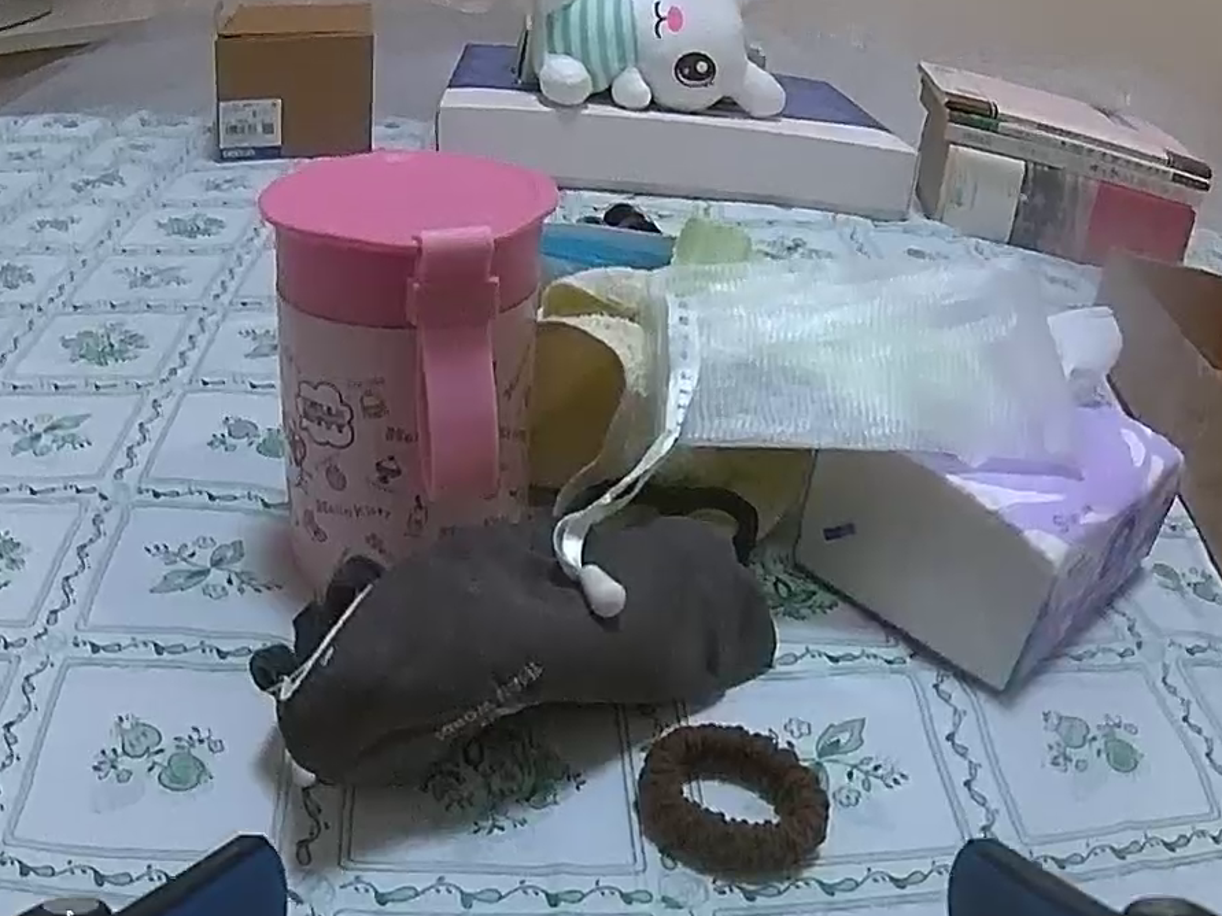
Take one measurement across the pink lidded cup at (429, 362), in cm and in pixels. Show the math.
True size ≈ 8.0 cm
Opposite edges: (279, 377), (533, 353)
Apparent size = sqrt((533 - 279)^2 + (377 - 353)^2) = 255 px
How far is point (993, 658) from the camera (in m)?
0.329
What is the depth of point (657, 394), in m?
0.329
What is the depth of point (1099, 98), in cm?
144.1
